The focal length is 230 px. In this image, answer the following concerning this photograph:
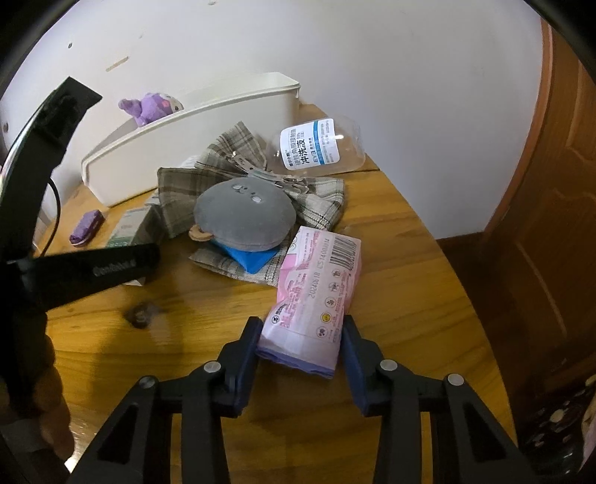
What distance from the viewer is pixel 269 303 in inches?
5.64

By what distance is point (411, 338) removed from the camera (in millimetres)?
121

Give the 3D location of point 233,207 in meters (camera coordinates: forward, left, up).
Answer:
(0.144, 0.044, 0.032)

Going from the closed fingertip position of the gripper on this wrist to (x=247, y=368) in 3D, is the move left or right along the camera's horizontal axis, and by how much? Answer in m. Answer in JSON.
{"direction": "left", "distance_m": 0.022}

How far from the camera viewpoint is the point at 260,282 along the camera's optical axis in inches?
5.94

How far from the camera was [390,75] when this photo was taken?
0.394 m

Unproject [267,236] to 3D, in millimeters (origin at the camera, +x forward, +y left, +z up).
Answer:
(145, 21, 13)

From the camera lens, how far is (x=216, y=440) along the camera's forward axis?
0.143 feet

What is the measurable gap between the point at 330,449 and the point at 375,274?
0.114m

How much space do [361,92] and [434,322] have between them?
0.537 metres

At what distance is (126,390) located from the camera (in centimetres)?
10.4

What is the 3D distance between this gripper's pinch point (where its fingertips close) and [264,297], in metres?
0.031

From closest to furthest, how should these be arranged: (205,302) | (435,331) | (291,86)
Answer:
(435,331) < (205,302) < (291,86)

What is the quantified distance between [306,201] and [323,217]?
0.066 ft

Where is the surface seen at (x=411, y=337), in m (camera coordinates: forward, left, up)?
(0.121, -0.067, -0.049)

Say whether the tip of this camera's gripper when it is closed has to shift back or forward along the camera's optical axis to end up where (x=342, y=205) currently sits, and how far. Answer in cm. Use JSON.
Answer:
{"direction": "forward", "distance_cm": 5.2}

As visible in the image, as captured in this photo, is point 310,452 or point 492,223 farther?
point 492,223

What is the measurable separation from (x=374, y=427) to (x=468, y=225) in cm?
115.8

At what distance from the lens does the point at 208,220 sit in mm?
144

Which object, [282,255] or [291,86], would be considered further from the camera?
[291,86]

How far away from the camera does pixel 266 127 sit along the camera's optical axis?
0.727ft

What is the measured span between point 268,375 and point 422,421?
0.094m

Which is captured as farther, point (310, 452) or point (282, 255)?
point (282, 255)

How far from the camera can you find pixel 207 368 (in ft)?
0.240

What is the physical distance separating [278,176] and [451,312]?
0.171m

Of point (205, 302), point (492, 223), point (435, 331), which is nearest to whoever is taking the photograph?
point (435, 331)

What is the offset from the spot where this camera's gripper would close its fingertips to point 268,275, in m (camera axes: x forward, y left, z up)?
(0.022, 0.022, 0.024)
